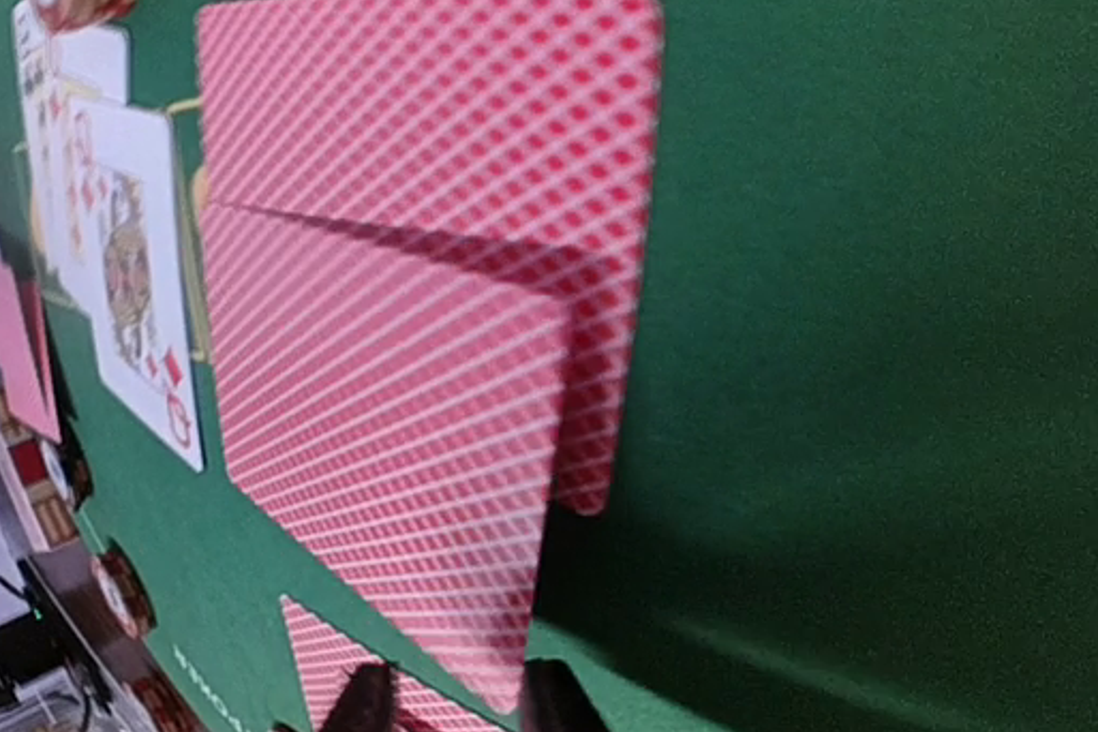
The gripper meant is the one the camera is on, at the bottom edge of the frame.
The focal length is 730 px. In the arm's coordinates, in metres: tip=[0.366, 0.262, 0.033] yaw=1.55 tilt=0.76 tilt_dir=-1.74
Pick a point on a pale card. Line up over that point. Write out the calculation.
Pale card: at (127, 185)
Going straight down, the gripper lands at: (523, 645)
Error right in the picture ≈ -0.115 m
Error up in the picture ≈ 0.062 m
Picture right, in the arm's axes = (cos(yaw), sin(yaw)) = (cos(1.55), sin(1.55)) = (0.021, 1.000)
Picture up, in the arm's axes = (-sin(yaw), cos(yaw)) = (-1.000, 0.021)
Move = error right · picture right + error up · picture up = -0.115 · (0.021, 1.000) + 0.062 · (-1.000, 0.021) = (-0.064, -0.114) m
Target = tip + move = (0.366, 0.262) + (-0.064, -0.114) = (0.302, 0.148) m
Length of the move = √((-0.064)² + (-0.114)²) = 0.131 m
Lined up already (within 0.02 m)? 0.131 ≥ 0.02, so no
